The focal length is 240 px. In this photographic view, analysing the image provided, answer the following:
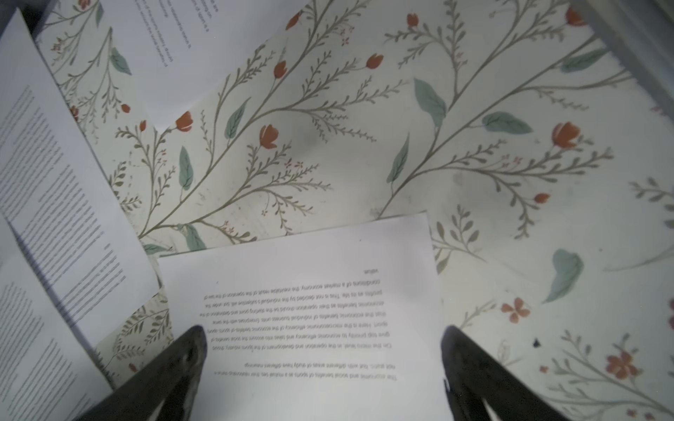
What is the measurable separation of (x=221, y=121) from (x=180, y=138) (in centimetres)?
3.9

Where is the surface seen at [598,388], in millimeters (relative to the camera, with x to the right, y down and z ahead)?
(138, 87, 120)

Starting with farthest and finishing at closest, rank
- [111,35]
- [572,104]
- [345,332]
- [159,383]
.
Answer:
[111,35], [345,332], [572,104], [159,383]

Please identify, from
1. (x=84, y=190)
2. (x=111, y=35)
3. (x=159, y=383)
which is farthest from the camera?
(x=84, y=190)

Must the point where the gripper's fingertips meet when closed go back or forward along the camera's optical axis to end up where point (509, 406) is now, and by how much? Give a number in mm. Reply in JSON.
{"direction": "back", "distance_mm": 30}

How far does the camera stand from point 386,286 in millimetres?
147

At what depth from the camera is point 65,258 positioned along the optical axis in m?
0.23

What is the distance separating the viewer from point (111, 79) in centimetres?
20.0

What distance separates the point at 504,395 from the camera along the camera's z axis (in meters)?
0.07

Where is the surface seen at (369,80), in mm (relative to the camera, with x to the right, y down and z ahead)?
(26, -70, 142)

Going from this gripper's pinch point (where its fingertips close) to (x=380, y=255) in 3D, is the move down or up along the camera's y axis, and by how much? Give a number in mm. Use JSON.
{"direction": "up", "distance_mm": 21}

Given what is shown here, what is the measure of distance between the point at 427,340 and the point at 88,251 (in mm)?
296

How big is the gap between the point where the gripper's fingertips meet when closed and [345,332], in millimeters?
70

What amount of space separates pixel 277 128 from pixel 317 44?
55mm

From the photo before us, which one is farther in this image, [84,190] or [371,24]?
[84,190]

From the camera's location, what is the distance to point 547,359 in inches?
4.93

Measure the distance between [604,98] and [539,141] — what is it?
0.03 metres

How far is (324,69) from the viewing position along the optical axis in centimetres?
14.9

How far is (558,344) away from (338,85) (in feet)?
0.59

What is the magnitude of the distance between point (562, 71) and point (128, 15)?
298 millimetres

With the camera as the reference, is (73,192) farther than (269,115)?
Yes

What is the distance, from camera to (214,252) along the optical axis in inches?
7.15

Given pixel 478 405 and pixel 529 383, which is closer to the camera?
pixel 478 405

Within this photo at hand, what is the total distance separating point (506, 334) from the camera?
0.13m

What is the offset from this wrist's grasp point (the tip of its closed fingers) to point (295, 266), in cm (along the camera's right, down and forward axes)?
(-2.0, -1.1, 6.9)

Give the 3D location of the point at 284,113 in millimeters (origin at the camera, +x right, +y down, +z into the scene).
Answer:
(-28, -58, 158)

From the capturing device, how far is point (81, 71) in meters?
0.21
